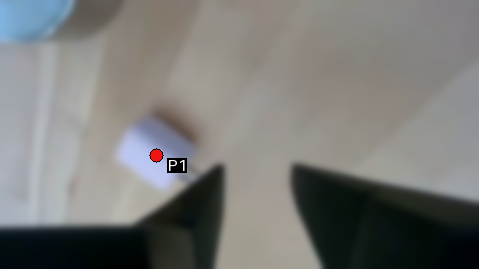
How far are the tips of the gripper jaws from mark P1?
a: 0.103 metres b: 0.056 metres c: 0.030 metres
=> a
